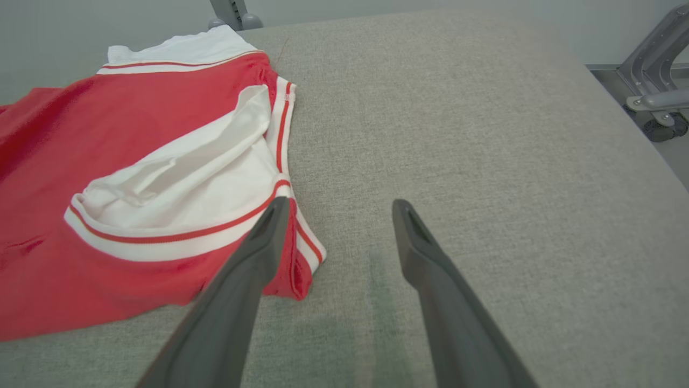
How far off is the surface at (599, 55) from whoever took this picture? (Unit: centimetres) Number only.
61.9
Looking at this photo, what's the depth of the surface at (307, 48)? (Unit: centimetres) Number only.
26.3
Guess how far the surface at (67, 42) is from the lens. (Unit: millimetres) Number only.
515
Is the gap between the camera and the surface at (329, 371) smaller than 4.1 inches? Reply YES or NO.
NO
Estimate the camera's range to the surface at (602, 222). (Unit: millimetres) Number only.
167
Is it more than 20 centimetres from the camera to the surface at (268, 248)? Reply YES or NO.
NO
